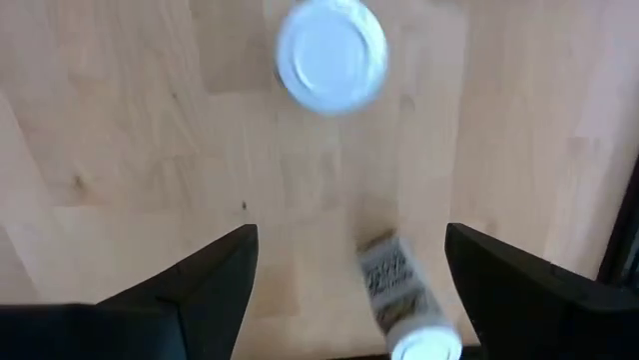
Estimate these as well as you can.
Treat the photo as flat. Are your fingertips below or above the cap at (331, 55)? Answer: The fingertips appear below the cap at (331, 55) in the photo.
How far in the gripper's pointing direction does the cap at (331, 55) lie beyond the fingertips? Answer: Close to 4.0 centimetres.
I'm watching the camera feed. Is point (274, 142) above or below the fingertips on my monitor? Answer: Point (274, 142) appears above the fingertips in the picture.
